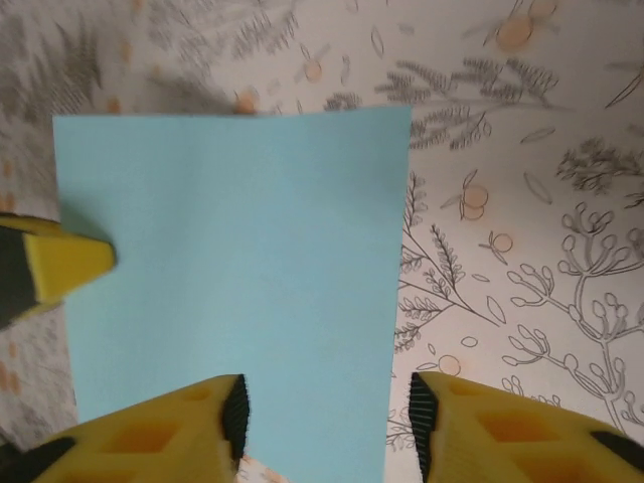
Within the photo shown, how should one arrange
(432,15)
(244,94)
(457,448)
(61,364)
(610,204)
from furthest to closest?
(61,364) → (244,94) → (432,15) → (610,204) → (457,448)

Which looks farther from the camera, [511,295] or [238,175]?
[238,175]

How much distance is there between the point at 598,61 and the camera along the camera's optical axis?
128 millimetres

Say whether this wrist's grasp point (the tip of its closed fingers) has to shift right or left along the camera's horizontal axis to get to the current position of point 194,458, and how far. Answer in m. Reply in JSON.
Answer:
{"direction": "left", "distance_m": 0.021}

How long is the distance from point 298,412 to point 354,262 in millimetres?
90

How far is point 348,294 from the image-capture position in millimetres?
187

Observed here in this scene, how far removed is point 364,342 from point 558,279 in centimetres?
8.6

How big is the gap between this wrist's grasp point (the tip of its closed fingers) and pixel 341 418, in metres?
0.113

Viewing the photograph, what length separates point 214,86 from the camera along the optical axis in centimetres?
23.0

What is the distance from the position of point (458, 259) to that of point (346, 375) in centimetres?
8.0

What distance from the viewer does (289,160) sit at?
0.202m

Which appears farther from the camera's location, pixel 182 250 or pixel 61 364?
pixel 61 364

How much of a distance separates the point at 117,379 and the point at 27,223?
109mm

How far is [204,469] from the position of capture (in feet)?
0.200

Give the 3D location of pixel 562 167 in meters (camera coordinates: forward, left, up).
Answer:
(0.135, -0.083, 0.026)

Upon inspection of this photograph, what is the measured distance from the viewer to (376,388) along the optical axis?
0.596 feet

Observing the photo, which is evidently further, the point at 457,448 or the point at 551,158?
the point at 551,158

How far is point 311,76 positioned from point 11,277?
6.98 inches

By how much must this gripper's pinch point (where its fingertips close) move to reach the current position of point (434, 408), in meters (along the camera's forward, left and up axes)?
(-0.019, -0.019, 0.004)

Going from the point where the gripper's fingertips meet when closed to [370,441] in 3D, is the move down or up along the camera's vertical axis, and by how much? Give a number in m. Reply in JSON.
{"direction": "down", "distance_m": 0.059}

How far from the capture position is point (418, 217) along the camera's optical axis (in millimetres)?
166

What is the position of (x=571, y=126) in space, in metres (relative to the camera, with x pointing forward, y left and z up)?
(0.133, -0.084, 0.039)

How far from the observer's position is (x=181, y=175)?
0.222 m

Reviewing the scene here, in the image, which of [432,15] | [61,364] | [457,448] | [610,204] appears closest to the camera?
[457,448]

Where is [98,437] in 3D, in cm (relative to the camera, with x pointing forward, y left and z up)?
(6.3, 3.7, -3.2)

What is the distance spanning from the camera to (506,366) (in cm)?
15.0

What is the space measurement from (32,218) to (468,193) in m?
0.244
